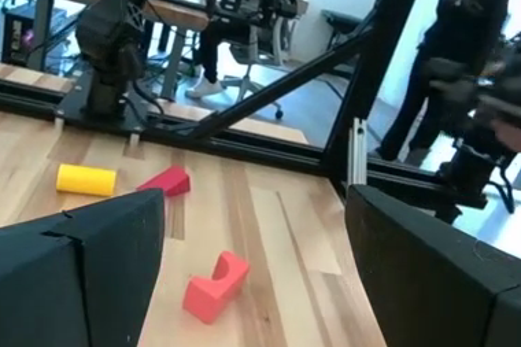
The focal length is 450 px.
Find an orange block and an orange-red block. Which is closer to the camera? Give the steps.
Orange block: at (211, 294), depth ≈ 37.0 cm
Orange-red block: at (174, 181), depth ≈ 54.7 cm
Comparison: 37.0 < 54.7
Answer: orange block
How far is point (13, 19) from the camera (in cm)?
242.8
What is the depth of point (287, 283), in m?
0.452
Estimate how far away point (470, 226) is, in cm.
276.2
